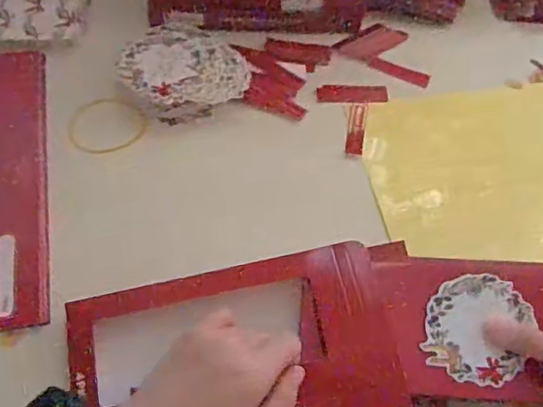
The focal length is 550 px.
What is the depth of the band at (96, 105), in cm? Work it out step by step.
Edge pixels: (68, 125), (147, 125)
Real size ≈ 6.7 cm
Size in pixels = 147 - 68 = 79 px
Depth = focal length · real size / size in pixels = 550 · 6.7 / 79 = 46.6 cm
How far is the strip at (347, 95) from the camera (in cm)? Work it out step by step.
Edge pixels: (315, 93), (388, 95)
Real size ≈ 6.6 cm
Size in pixels = √((388 - 315)² + (95 - 93)²) = 73 px
Depth = focal length · real size / size in pixels = 550 · 6.6 / 73 = 49.7 cm
